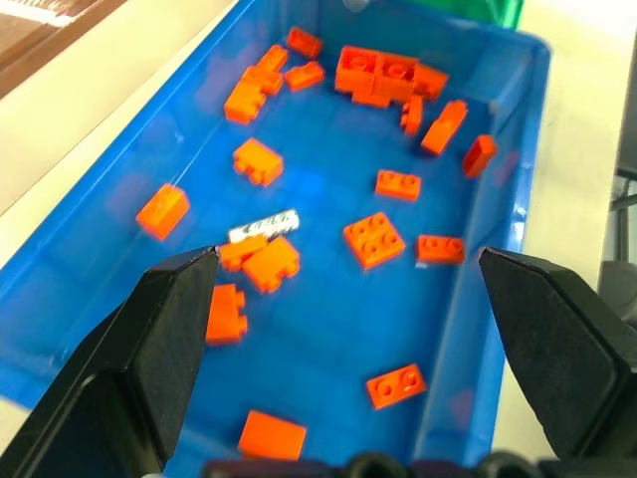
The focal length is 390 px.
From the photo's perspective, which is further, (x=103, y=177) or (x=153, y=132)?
(x=153, y=132)

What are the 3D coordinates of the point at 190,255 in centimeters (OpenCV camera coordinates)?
(-2.9, 0.3, 8.7)

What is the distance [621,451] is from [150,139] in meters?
0.247

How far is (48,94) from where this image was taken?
309 mm

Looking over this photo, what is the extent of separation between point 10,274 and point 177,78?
147mm

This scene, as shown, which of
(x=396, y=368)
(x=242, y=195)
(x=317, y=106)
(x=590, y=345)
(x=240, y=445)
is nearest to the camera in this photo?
(x=590, y=345)

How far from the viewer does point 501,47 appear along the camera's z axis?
0.302 meters

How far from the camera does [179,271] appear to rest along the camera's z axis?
0.252 ft

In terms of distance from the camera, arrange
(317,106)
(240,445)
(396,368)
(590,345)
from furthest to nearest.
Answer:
1. (317,106)
2. (396,368)
3. (240,445)
4. (590,345)

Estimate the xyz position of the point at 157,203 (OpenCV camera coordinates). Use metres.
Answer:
(-0.100, -0.023, 0.243)

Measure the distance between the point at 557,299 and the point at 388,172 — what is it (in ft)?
0.701

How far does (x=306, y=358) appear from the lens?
0.222m

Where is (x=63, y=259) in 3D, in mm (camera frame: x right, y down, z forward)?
(-131, 9, 198)

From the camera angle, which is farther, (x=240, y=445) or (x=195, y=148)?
(x=195, y=148)

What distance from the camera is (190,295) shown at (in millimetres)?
82

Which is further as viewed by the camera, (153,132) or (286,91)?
(286,91)

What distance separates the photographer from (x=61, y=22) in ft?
1.105

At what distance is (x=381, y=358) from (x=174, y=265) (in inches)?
6.72

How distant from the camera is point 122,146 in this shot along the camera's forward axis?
217mm

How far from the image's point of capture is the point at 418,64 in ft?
1.082

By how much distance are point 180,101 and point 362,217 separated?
14.1 cm

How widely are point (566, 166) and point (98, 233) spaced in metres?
0.343

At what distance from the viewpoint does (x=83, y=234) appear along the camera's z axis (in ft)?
0.678
